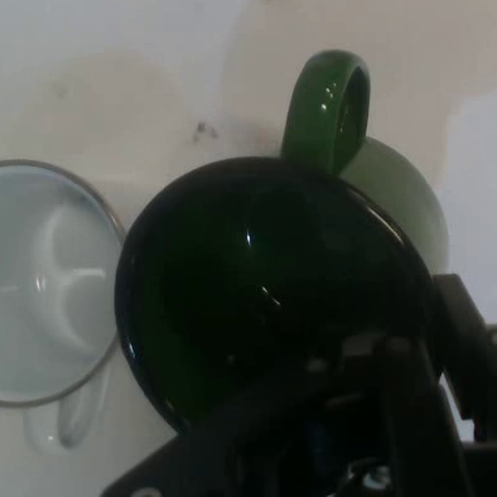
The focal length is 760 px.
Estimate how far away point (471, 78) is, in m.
0.31
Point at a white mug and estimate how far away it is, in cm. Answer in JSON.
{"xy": [14, 284], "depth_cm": 33.9}
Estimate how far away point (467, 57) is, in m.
0.32
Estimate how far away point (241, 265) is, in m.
0.23
